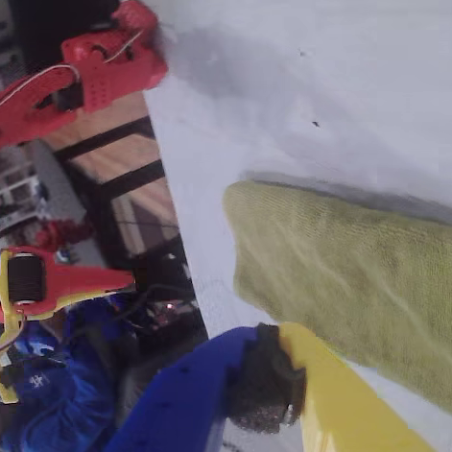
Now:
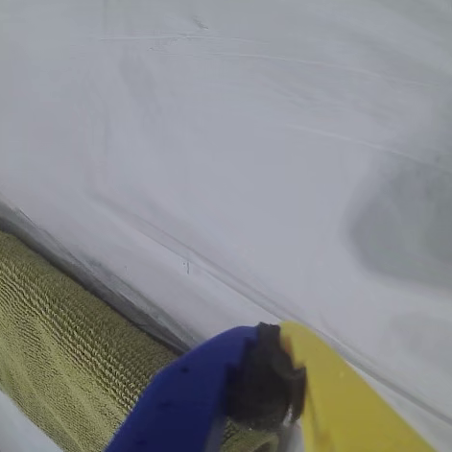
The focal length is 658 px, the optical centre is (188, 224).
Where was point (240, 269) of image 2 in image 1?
out of view
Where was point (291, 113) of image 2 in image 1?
out of view
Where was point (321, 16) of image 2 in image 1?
out of view
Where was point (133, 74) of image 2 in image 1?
out of view
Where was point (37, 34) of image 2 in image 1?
out of view
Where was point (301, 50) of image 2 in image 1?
out of view
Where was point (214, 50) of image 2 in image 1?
out of view
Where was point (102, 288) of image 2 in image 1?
out of view
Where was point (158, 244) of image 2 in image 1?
out of view
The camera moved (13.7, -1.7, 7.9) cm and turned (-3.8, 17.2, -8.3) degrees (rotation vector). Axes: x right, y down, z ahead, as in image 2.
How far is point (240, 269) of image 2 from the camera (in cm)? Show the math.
In image 1: out of view, so can't triangulate
Depth ≈ 21.5 cm
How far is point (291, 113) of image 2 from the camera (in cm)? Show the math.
In image 1: out of view, so can't triangulate
Depth ≈ 17.4 cm
